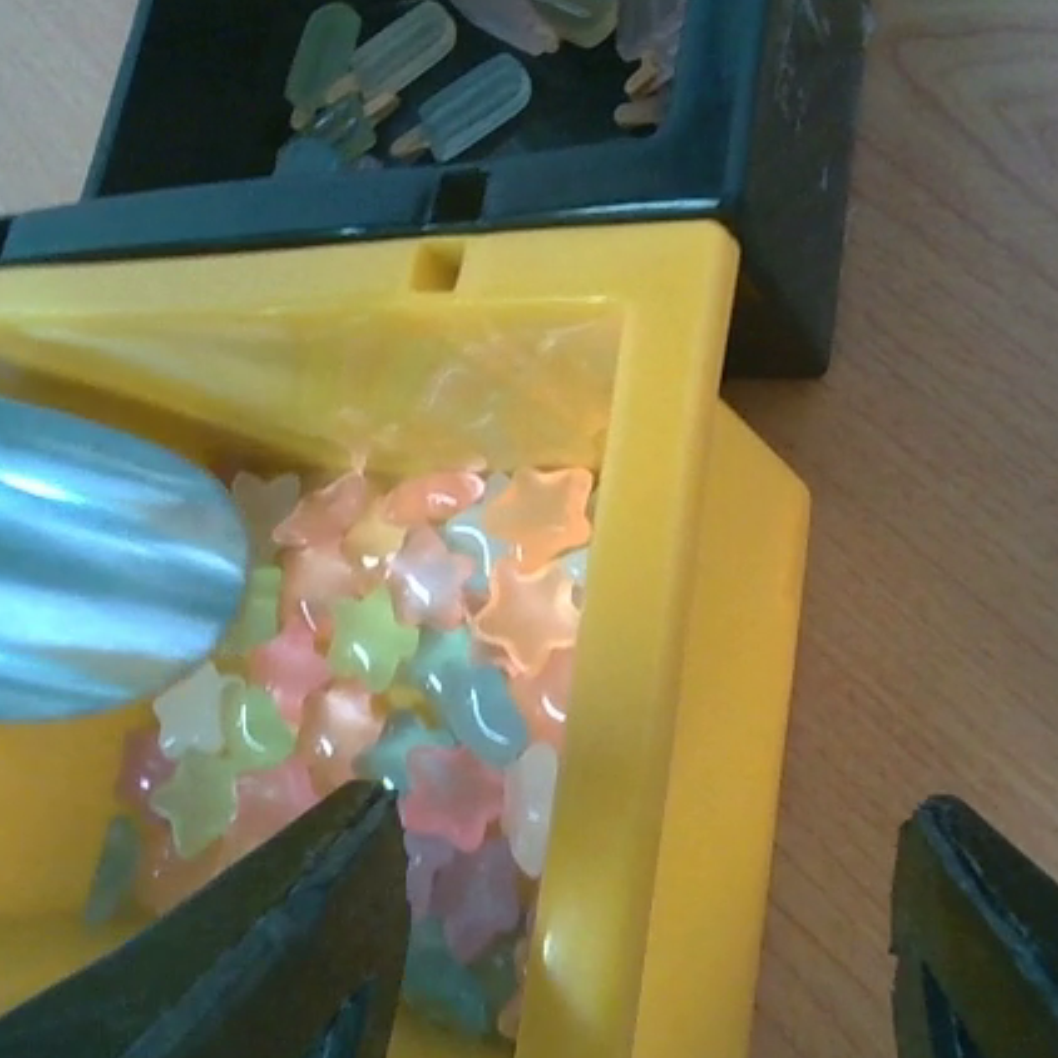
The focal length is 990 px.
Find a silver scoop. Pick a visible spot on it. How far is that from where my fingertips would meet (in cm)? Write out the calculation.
Where the fingertips would meet: pixel (659, 845), depth ≈ 9.5 cm
Silver scoop: pixel (41, 562), depth ≈ 15.4 cm
Ahead = object depth - fingertip depth = 15.4 - 9.5 = 5.9 cm
Right of the fingertips ≈ -9.7 cm
Down from the fingertips ≈ -2.3 cm
Straight-line distance = √(ahead² + right² + down²) = √(5.9² + (-9.7)² + (-2.3)²) = 11.6 cm
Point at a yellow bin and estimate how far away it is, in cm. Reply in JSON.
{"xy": [515, 347], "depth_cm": 12.1}
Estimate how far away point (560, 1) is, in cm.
21.4
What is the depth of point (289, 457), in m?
0.205
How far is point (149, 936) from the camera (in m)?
0.065
